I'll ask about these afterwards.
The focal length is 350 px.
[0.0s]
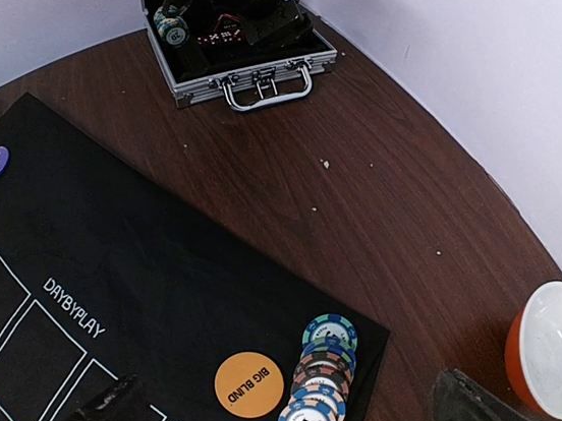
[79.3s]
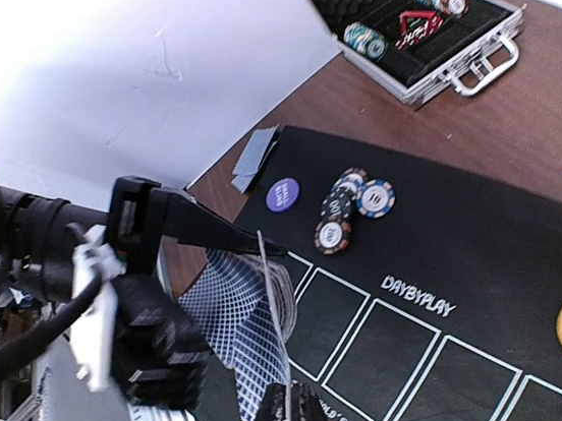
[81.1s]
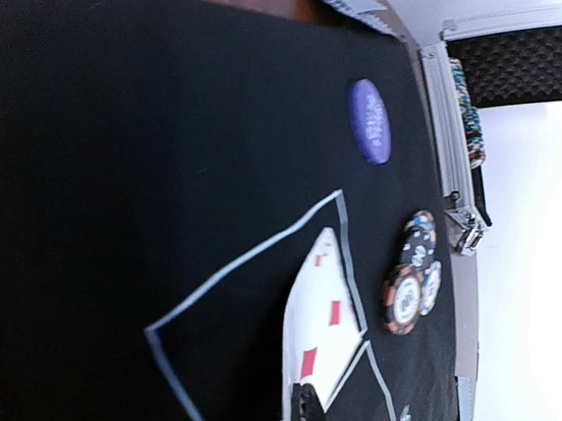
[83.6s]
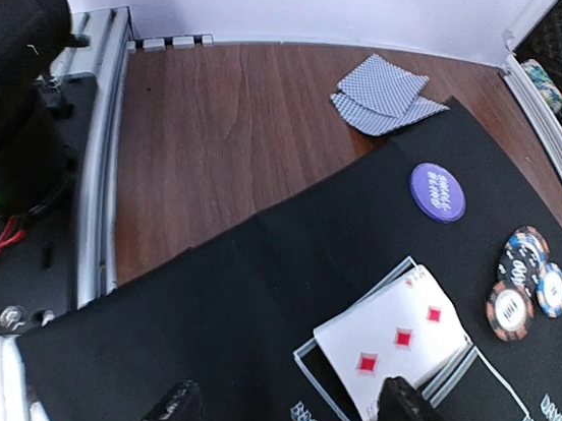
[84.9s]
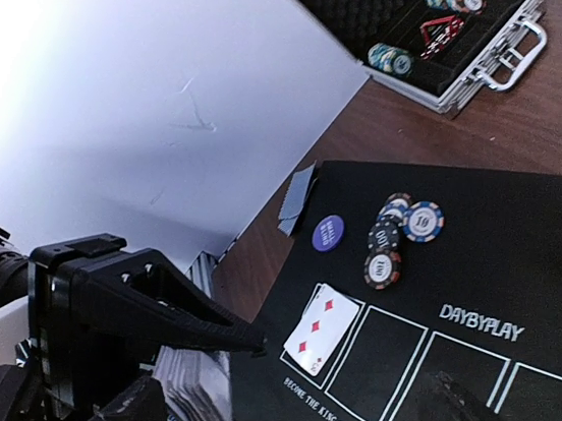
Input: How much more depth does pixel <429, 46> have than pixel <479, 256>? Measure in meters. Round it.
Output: 0.16 m.
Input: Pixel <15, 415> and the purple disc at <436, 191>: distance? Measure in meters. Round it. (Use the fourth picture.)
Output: 0.30 m.
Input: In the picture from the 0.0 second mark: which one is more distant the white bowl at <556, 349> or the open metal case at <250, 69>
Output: The open metal case.
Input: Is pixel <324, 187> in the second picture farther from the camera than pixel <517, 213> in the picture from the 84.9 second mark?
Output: Yes.
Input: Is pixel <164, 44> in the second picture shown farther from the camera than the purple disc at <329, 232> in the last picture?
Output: Yes.
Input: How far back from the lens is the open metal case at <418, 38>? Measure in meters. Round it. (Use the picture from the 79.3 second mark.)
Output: 0.41 m.
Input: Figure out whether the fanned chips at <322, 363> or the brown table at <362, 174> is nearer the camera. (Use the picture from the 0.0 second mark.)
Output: The fanned chips.
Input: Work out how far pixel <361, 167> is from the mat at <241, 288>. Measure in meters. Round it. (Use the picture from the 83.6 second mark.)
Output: 0.12 m.
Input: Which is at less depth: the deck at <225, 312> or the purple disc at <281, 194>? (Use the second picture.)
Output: The deck.
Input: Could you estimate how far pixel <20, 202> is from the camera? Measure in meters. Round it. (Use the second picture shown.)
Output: 0.15 m.
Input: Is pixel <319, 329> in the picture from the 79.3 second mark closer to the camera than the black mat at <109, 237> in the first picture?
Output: No.
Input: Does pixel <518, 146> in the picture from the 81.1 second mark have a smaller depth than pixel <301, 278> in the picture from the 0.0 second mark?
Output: No.
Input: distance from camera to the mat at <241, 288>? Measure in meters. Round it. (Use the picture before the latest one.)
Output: 0.18 m.
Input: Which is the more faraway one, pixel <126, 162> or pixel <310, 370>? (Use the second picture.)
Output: Pixel <126, 162>.
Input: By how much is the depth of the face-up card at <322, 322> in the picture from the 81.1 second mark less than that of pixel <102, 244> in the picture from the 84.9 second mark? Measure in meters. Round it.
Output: 0.03 m.
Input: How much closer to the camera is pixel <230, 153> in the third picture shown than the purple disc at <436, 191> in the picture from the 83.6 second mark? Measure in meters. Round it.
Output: 0.14 m.
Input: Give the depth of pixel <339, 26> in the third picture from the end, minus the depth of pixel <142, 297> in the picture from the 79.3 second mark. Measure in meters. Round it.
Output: 0.07 m.
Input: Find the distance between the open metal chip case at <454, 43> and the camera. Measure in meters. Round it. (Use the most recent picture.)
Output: 0.38 m.
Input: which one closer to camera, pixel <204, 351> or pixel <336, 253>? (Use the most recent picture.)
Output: Pixel <204, 351>.
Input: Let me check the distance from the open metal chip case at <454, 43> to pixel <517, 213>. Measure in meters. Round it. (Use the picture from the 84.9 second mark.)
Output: 0.27 m.
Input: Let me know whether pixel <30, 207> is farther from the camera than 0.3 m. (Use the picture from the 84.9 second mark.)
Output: Yes.
